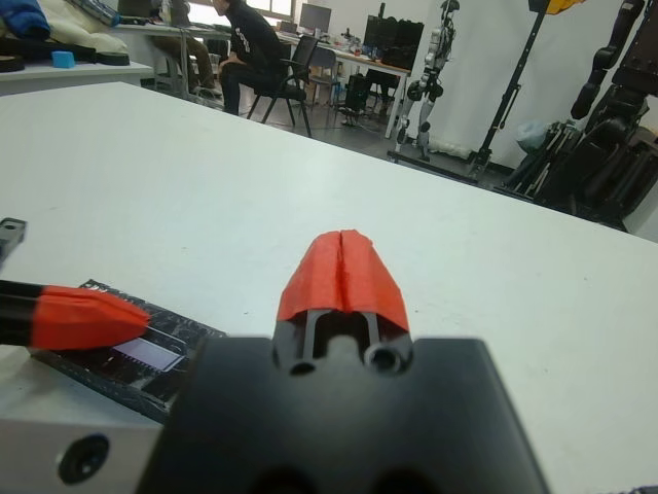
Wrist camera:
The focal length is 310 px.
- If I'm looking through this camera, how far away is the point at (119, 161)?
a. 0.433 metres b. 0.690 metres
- a.
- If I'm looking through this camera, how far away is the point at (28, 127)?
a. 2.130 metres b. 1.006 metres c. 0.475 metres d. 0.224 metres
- c.
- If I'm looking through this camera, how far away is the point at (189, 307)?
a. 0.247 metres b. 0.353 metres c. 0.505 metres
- a.
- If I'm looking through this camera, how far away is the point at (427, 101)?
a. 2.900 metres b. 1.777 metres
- a.
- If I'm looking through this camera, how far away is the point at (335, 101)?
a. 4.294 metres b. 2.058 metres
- a.
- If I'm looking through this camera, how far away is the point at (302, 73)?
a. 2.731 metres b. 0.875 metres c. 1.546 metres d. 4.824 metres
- a.
